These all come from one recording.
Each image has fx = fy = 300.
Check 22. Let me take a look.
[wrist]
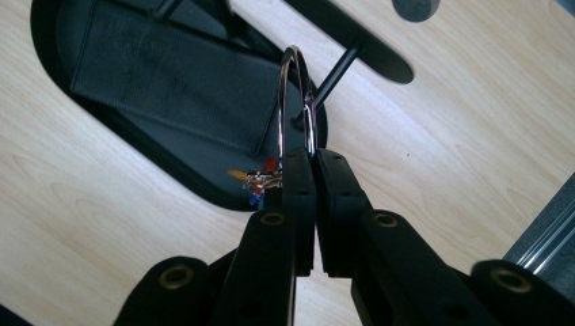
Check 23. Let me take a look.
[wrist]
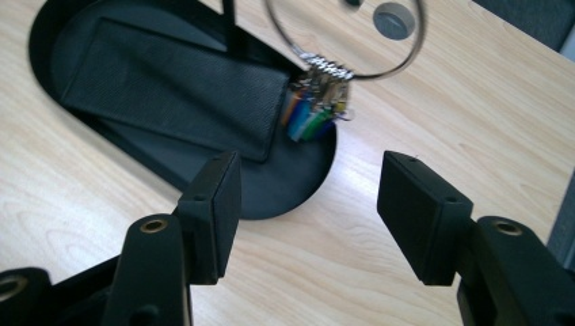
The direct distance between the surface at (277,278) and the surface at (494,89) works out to thirty-one centimetres.
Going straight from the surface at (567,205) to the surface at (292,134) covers one hundred twenty-four centimetres.
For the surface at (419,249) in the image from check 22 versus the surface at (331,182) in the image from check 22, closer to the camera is the surface at (419,249) in the image from check 22.
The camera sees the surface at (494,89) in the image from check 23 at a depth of thirty-three centimetres.
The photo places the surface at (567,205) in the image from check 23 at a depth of one hundred two centimetres.
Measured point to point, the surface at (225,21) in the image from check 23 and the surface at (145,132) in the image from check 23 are twelve centimetres apart.
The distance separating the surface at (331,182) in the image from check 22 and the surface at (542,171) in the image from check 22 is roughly thirty-five centimetres.
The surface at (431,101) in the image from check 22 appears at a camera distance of thirty-one centimetres.
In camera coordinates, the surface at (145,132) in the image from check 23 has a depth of twenty-seven centimetres.
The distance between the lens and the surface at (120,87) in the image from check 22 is twenty-seven centimetres.
